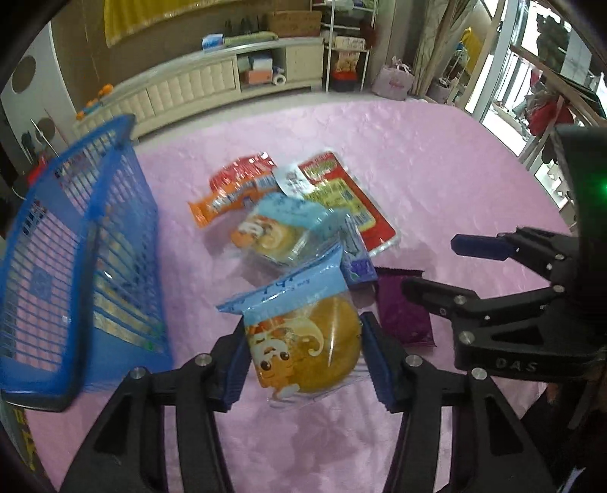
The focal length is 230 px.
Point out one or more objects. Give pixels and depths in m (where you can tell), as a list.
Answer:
- blue basket (76, 243)
- wrapped bun (311, 341): 0.102 m
- pink cloth (436, 159): 0.301 m

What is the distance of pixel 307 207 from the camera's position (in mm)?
180

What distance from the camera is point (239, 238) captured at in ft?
0.606

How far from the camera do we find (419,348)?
0.169 meters

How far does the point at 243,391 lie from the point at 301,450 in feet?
0.213

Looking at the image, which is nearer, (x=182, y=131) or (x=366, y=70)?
(x=182, y=131)

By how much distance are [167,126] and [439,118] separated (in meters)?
1.476

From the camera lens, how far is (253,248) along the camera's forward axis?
0.585 ft

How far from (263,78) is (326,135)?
50.58 inches

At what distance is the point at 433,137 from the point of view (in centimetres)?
33.9

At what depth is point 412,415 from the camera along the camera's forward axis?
0.050 meters

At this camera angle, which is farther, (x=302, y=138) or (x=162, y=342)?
(x=302, y=138)

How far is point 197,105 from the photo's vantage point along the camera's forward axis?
1.088 meters

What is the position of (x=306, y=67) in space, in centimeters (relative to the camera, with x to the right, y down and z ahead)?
(-0.6, -123.4, 116.2)

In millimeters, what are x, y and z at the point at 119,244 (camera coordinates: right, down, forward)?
(-135, -8, 126)

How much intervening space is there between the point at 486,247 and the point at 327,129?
28.1cm

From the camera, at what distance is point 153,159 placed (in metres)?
0.289

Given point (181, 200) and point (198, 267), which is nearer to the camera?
point (198, 267)
